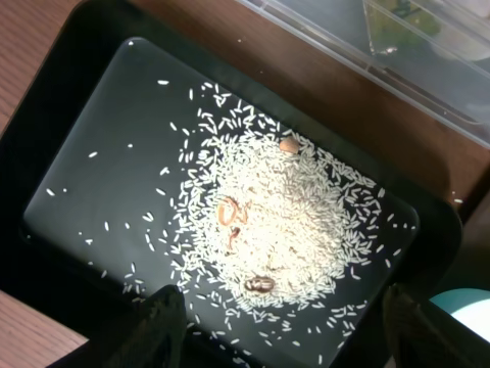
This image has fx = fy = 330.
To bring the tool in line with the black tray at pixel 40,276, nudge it left.
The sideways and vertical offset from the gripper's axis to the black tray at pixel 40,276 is 161 millimeters to the left and 79 millimeters down.
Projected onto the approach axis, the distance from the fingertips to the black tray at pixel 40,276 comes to 99 millimeters.
